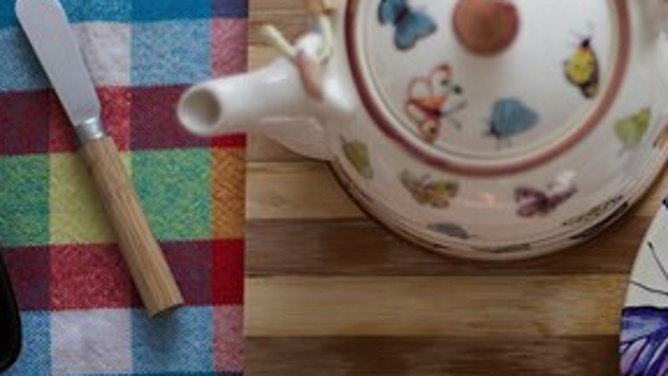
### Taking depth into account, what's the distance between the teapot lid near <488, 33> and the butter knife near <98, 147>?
24.3 centimetres

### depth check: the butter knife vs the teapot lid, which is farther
The butter knife

